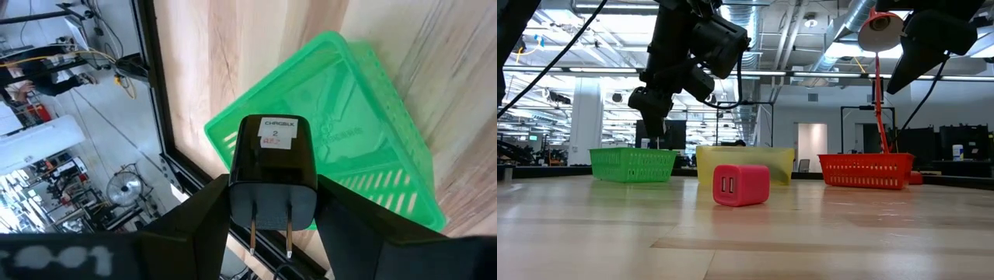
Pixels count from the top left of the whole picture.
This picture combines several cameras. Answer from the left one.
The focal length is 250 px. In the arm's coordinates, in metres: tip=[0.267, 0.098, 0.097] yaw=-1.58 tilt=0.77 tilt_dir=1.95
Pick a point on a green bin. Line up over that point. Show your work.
Green bin: pixel (341, 116)
Where the gripper would land: (273, 187)
Offset right in the picture ≈ -0.018 m, ignoring height (the point only appears right of the landing spot because of the viewpoint)
Offset up in the picture ≈ -0.020 m, ignoring height (the point only appears above the landing spot because of the viewpoint)
Picture right, in the arm's axes = (cos(yaw), sin(yaw)) = (cos(-1.58), sin(-1.58)) = (-0.009, -1.000)
Picture up, in the arm's axes = (-sin(yaw), cos(yaw)) = (1.000, -0.009)
Move = offset right · picture right + offset up · picture up = -0.018 · (-0.009, -1.000) + (-0.020) · (1.000, -0.009) = (-0.020, 0.018) m
Target = tip + move = (0.267, 0.098) + (-0.020, 0.018) = (0.247, 0.116) m
Distance to move = √((-0.020)² + 0.018²) = 0.027 m
Lined up already (within 0.02 m)? 0.027 ≥ 0.02, so no
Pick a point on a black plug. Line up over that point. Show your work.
Black plug: pixel (272, 175)
Where the gripper would land: (273, 187)
Offset right in the picture ≈ 0.007 m
Offset up in the picture ≈ 0.018 m
Picture right, in the arm's axes = (cos(yaw), sin(yaw)) = (cos(-1.58), sin(-1.58)) = (-0.009, -1.000)
Picture up, in the arm's axes = (-sin(yaw), cos(yaw)) = (1.000, -0.009)
Move = offset right · picture right + offset up · picture up = 0.007 · (-0.009, -1.000) + 0.018 · (1.000, -0.009) = (0.018, -0.007) m
Target = tip + move = (0.267, 0.098) + (0.018, -0.007) = (0.285, 0.091) m
Distance to move = √(0.018² + (-0.007)²) = 0.019 m
Lined up already (within 0.02 m)? 0.019 < 0.02, so yes
